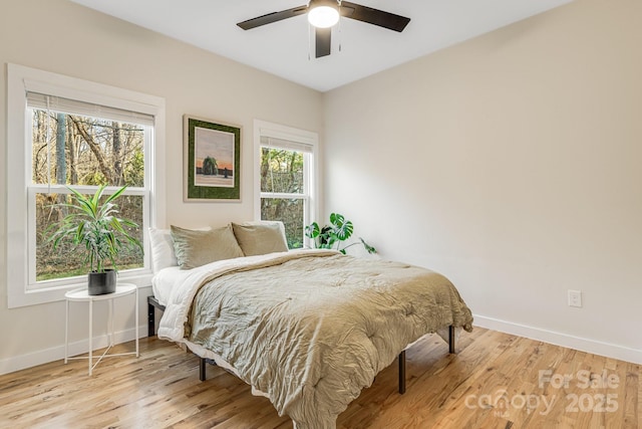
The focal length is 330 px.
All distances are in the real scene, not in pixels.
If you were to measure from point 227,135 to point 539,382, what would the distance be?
333 centimetres

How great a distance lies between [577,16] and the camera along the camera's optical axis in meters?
2.58

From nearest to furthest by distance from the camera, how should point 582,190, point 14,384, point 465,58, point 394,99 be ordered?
point 14,384
point 582,190
point 465,58
point 394,99

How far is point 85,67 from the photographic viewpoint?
8.48 feet

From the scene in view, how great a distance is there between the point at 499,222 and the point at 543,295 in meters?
0.70

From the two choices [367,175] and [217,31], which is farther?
[367,175]

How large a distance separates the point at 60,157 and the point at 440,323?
308 centimetres

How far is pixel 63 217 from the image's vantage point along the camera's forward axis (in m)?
2.55

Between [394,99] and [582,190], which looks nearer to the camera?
[582,190]

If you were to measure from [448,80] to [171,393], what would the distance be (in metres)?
3.50

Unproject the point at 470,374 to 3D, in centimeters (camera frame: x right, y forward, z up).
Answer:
(100, 222, -106)

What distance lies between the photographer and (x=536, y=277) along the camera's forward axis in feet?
9.32

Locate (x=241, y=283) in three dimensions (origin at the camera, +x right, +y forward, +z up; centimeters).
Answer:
(-49, 203, -42)

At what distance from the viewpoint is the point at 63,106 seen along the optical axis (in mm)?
2510

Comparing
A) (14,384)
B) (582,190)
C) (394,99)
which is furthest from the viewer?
(394,99)

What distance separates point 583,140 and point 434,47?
1587 millimetres

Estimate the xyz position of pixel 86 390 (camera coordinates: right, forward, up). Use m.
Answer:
(-1.44, 2.05, -1.08)

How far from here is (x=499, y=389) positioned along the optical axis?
204 centimetres

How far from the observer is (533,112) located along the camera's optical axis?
9.20 ft

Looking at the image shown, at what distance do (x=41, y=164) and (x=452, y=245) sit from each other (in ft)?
11.7

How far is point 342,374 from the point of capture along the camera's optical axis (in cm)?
147

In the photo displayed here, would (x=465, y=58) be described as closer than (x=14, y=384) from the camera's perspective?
No

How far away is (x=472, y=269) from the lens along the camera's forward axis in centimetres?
320
